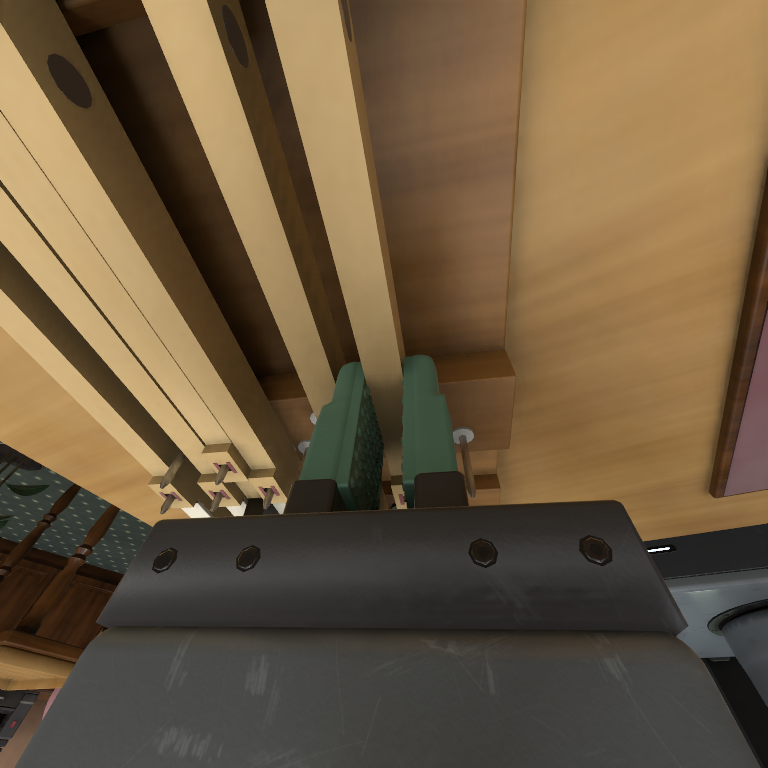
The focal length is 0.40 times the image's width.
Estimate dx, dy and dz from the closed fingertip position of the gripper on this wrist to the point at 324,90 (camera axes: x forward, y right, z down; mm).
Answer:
(-65, -15, -63)

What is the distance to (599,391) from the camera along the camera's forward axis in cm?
19.2

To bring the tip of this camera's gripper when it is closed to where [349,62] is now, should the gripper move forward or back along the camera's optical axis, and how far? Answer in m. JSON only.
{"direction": "back", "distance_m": 0.067}

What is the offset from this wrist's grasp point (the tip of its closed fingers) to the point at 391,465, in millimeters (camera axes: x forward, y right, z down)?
(11, 0, 30)

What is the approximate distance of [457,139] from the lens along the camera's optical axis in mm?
112

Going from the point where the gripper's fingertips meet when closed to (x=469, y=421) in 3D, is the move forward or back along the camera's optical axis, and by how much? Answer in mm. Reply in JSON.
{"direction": "forward", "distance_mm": 34}

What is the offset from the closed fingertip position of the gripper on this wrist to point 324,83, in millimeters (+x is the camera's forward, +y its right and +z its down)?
(-66, -15, -64)

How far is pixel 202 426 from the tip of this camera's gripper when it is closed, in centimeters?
8.4

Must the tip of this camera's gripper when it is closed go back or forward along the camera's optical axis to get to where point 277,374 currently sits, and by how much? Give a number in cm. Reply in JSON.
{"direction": "forward", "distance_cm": 4.9}

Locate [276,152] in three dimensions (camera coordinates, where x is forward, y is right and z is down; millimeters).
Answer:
(91, -29, -63)

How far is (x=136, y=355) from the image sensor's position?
0.400 feet

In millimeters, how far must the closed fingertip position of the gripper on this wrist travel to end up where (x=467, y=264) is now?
63

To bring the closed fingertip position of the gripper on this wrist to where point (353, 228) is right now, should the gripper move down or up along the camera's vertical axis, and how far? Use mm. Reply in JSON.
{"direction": "up", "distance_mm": 43}

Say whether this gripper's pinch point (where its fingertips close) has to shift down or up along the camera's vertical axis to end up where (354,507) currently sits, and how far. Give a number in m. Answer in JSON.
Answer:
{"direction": "down", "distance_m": 0.027}

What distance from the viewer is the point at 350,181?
7.6 centimetres

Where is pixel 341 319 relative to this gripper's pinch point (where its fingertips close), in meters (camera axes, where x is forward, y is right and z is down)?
(0.026, -0.024, -0.035)

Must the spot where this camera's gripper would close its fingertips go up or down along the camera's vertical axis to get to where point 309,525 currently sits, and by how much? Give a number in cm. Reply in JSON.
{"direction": "down", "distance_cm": 2.3}

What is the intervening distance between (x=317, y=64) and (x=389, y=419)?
9.7 cm
